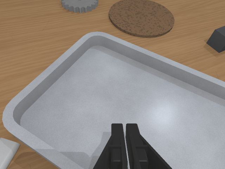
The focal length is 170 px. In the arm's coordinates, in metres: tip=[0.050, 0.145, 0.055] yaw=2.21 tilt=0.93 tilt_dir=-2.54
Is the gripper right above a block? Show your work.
Block: at (217, 39)
Spot straight below the gripper: (120, 141)
Offset right in the image ≈ 0.129 m
Offset up in the image ≈ 0.131 m
Image right, in the arm's axes = (cos(yaw), sin(yaw)) = (cos(2.21), sin(2.21)) = (-0.597, 0.803)
Image up, in the arm's axes = (-sin(yaw), cos(yaw)) = (-0.803, -0.597)
Move = offset right × image right + offset up × image up = 0.129 × (-0.597, 0.803) + 0.131 × (-0.803, -0.597) = (-0.182, 0.025) m
New position = tip + move = (0.050, 0.145) + (-0.182, 0.025) = (-0.132, 0.170) m
Distance to move = √((-0.182)² + 0.025²) = 0.184 m
Lined up (within 0.02 m)? 0.184 ≥ 0.02, so no
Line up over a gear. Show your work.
Gear: at (79, 5)
Spot straight below the gripper: (120, 141)
Offset right in the image ≈ -0.058 m
Offset up in the image ≈ 0.204 m
Image right, in the arm's axes = (cos(yaw), sin(yaw)) = (cos(2.21), sin(2.21)) = (-0.597, 0.803)
Image up, in the arm's axes = (-sin(yaw), cos(yaw)) = (-0.803, -0.597)
Move = offset right × image right + offset up × image up = -0.058 × (-0.597, 0.803) + 0.204 × (-0.803, -0.597) = (-0.129, -0.168) m
New position = tip + move = (0.050, 0.145) + (-0.129, -0.168) = (-0.079, -0.023) m
Distance to move = √((-0.129)² + (-0.168)²) = 0.212 m
Lined up to begin with (within 0.02 m)? 0.212 ≥ 0.02, so no
